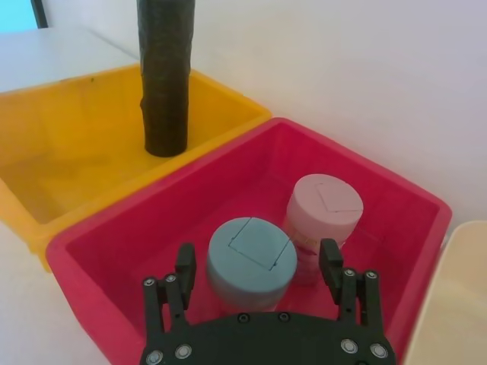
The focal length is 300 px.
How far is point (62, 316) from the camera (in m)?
0.204
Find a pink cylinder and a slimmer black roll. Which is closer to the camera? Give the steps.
Pink cylinder: at (323, 209), depth ≈ 20.3 cm
Slimmer black roll: at (166, 75), depth ≈ 27.5 cm
Comparison: 20.3 < 27.5
Answer: pink cylinder
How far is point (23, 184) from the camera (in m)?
0.281
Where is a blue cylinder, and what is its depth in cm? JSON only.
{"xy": [251, 255], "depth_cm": 16.4}
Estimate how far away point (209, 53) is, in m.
0.426
